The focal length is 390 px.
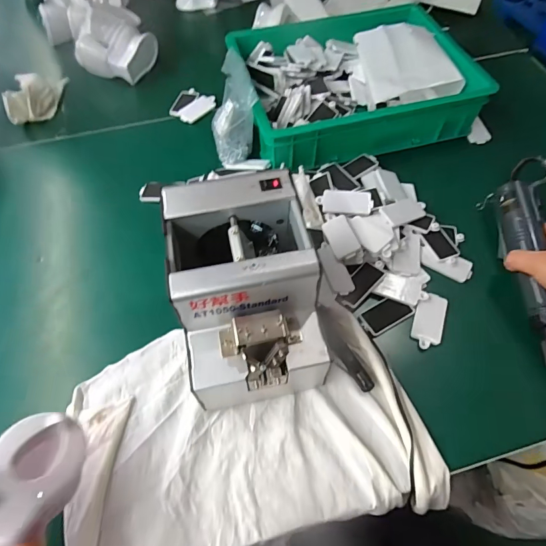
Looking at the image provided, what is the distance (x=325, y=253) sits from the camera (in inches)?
18.48

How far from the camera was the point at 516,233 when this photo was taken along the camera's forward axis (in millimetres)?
463

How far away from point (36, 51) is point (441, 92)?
1.182 metres

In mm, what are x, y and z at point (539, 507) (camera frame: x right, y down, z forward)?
(515, 454, 750)

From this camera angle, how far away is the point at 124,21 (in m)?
0.670

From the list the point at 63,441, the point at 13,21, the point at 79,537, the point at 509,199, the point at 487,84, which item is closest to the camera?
the point at 63,441

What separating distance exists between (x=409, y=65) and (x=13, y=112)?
62.3 cm

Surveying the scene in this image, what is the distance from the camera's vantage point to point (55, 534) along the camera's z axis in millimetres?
331

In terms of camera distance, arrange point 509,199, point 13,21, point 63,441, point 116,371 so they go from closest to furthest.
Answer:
point 63,441 → point 116,371 → point 509,199 → point 13,21

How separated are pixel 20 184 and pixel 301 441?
0.630 meters

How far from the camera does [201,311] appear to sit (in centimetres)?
32.8

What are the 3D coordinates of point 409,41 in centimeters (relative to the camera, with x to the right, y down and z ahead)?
(21.1, -35.7, 60.0)

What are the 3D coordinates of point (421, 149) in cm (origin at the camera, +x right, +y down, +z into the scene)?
(23.5, -19.5, 61.5)

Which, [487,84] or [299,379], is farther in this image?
[487,84]

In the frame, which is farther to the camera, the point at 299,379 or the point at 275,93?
the point at 275,93

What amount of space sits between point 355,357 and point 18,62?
4.282 feet

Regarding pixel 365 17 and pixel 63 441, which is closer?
pixel 63 441

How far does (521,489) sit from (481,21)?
0.921 metres

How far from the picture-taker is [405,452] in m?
0.366

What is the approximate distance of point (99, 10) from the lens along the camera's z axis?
0.662 meters

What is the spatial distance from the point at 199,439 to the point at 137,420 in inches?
2.63

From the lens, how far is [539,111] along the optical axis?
68.5cm

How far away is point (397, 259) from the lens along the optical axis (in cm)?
47.8
